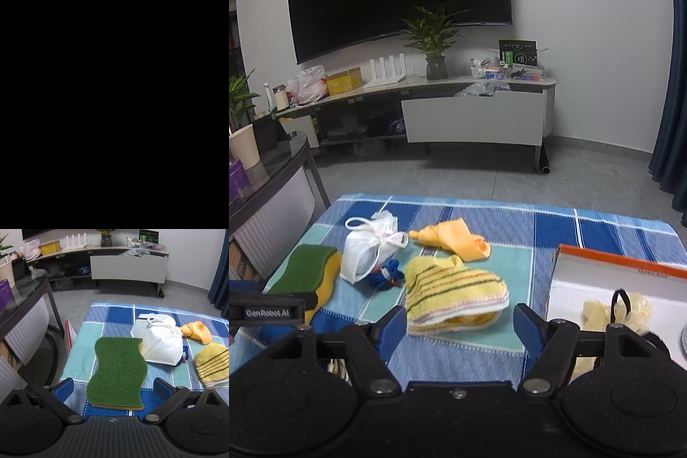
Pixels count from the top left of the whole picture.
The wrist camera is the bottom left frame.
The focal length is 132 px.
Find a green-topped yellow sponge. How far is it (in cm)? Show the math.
Pixel: (116, 371)
Endpoints: (95, 370), (146, 375)
Size in the image = sqrt((146 - 95)^2 + (375 - 370)^2) = 51 px
Real size ≈ 6.2 cm
Distance from the camera = focal length * real size / size in the image = 132 * 6.2 / 51 = 16.0 cm
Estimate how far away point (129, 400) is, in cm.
13.5
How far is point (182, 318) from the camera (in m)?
0.28
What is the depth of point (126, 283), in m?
1.24
